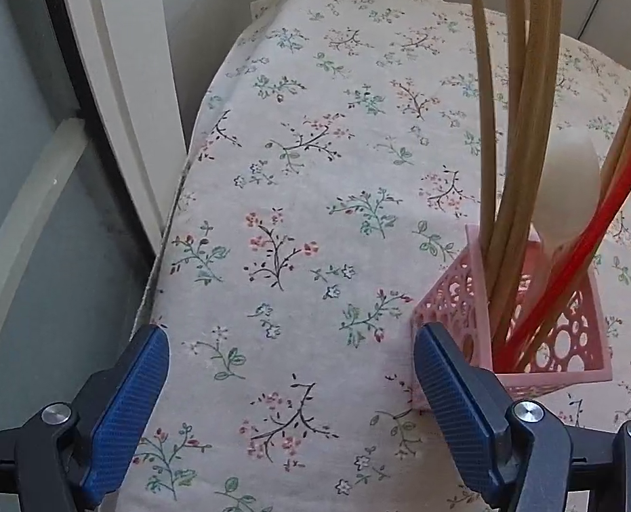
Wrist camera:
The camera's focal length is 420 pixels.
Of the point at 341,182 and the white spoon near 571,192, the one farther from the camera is the point at 341,182.
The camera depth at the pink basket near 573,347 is 0.19 m.
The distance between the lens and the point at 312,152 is 0.33 m.
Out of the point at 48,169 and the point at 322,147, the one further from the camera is the point at 322,147.
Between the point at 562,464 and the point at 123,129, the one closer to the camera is the point at 562,464.
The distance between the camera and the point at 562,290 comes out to 0.19 m.
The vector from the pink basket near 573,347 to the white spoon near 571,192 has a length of 0.08 m.
